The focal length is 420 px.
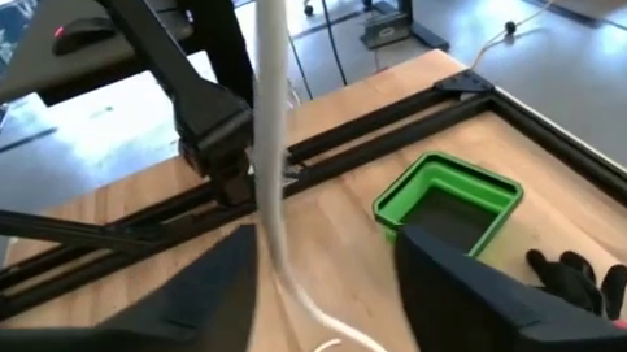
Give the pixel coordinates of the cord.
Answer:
(269, 129)

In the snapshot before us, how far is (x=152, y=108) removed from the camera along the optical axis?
2293mm

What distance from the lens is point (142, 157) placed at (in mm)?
1992

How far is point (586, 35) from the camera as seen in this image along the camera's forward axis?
6.582 feet

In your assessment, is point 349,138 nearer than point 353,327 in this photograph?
No

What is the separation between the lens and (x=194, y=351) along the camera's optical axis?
5.6cm

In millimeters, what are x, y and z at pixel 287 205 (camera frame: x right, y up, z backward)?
(-34, -38, -533)

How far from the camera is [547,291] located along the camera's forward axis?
1.194 ft

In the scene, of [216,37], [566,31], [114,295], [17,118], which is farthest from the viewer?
[17,118]

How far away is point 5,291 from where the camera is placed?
1.675 feet

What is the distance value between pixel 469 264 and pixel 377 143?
48.4 centimetres

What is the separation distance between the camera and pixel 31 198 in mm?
1941

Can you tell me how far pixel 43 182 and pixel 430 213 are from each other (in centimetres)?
213.4

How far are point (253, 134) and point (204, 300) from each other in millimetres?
428

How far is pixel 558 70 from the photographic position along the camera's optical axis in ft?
6.16

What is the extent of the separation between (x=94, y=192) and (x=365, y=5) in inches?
94.63

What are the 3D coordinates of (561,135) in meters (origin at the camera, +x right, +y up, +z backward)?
(0.291, 0.048, -0.508)

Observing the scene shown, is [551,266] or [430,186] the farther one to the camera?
[430,186]
